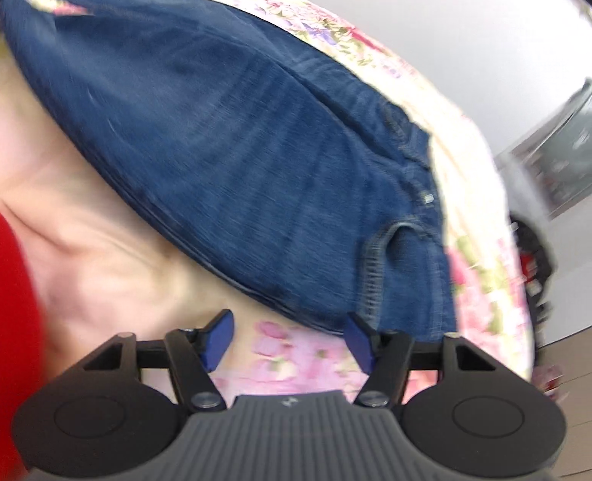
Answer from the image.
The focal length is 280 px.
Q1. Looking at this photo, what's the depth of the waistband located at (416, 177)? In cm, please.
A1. about 35.0 cm

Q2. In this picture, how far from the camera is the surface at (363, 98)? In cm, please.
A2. about 38.9 cm

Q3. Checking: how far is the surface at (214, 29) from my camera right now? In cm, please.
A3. about 28.6 cm

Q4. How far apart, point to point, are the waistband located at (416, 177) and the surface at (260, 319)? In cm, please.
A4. about 28.7 cm

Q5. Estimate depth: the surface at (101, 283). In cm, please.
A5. about 13.4 cm

